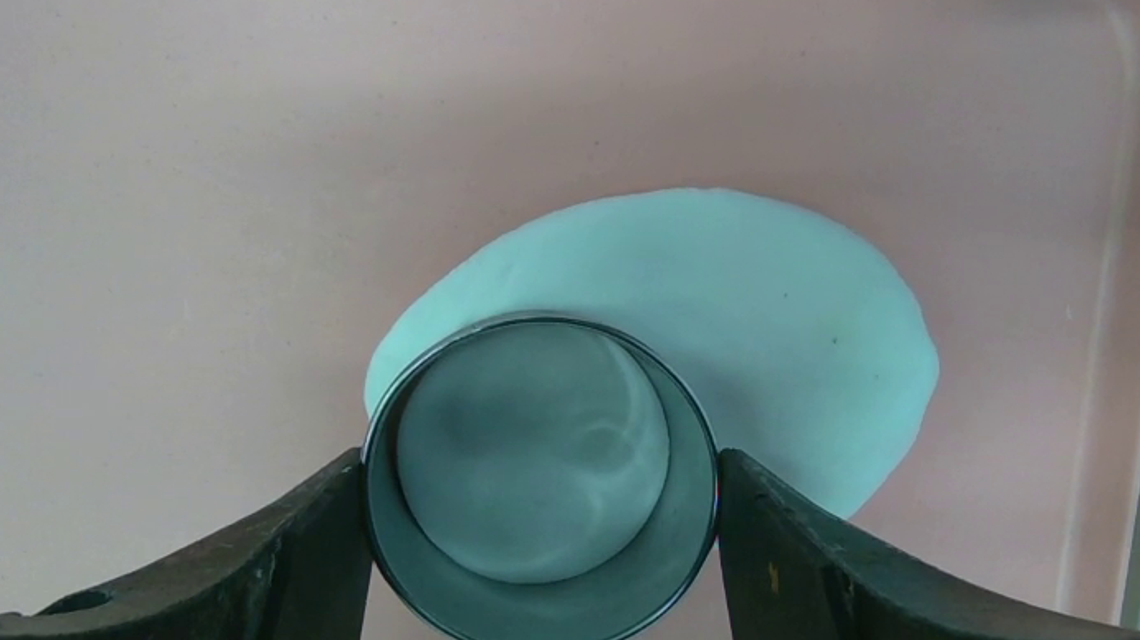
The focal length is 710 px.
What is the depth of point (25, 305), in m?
0.152
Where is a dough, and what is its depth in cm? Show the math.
Pixel: (532, 446)
Endpoints: (398, 454), (668, 454)
Span in pixels = 668 - 398 = 270 px
Physical span: about 6.0 cm
Depth = focal length * physical span / span in pixels = 710 * 6.0 / 270 = 15.8 cm
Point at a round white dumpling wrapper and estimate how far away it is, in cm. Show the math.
Pixel: (770, 305)
Endpoints: (444, 277), (935, 386)
Span in pixels = sqrt((935 - 444)^2 + (386 - 277)^2) = 503 px
Physical span: about 11.3 cm
Depth = focal length * physical span / span in pixels = 710 * 11.3 / 503 = 16.0 cm
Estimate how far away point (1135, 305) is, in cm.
18.8
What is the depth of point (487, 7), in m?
0.156
